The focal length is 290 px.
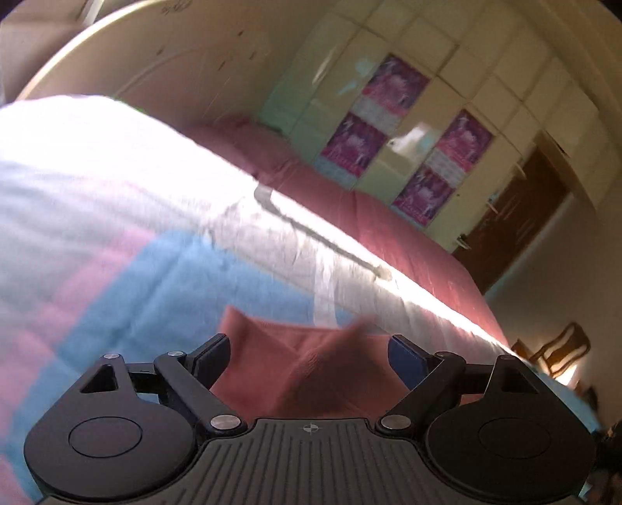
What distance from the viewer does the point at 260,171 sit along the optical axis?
1166 mm

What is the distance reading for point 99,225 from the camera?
0.194 metres

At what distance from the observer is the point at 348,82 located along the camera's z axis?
1.867 meters

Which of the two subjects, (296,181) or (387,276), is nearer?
(387,276)

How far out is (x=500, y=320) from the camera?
2902 millimetres

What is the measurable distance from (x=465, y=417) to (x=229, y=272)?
0.720ft

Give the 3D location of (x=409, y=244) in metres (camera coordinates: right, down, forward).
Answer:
(0.499, -0.136, 1.446)

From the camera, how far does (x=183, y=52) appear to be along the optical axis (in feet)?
2.170

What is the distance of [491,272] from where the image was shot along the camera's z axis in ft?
10.036

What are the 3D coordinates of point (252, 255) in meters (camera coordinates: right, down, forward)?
(-0.058, -0.015, 0.279)

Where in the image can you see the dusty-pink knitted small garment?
(303, 373)

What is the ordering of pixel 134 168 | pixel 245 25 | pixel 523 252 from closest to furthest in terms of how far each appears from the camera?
pixel 134 168 < pixel 245 25 < pixel 523 252

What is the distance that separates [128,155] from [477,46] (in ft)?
8.451

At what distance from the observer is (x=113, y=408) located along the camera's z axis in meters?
0.057

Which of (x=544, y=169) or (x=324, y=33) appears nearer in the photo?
(x=324, y=33)

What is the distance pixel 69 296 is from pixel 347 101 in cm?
227.2

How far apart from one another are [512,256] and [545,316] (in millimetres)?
901

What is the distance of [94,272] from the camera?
0.545 feet
